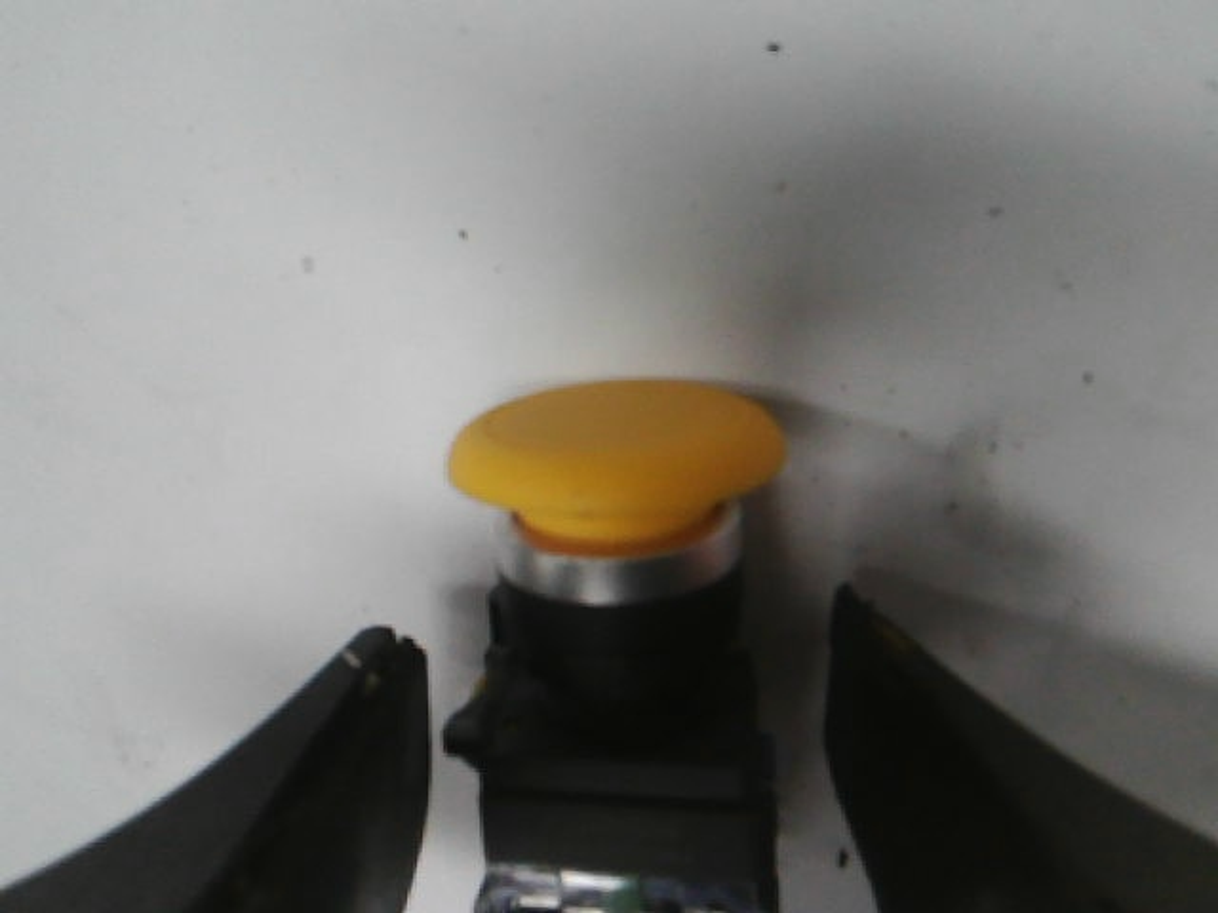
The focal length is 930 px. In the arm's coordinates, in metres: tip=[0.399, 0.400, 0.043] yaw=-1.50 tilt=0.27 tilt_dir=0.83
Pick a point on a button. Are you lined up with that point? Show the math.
Button: pixel (621, 573)
Spot straight below the gripper: (626, 691)
Offset right in the picture ≈ 0.002 m
Offset up in the picture ≈ 0.019 m
Picture right, in the arm's axes = (cos(yaw), sin(yaw)) = (cos(-1.50), sin(-1.50)) = (0.071, -0.997)
Picture up, in the arm's axes = (-sin(yaw), cos(yaw)) = (0.997, 0.071)
Move = offset right * picture right + offset up * picture up = 0.002 * (0.071, -0.997) + 0.019 * (0.997, 0.071) = (0.019, -0.001) m
Goal = tip + move = (0.399, 0.400) + (0.019, -0.001) = (0.418, 0.399) m
Length of the move = sqrt(0.019^2 + (-0.001)^2) = 0.019 m
Lined up (within 0.02 m)? 0.019 < 0.02, so yes
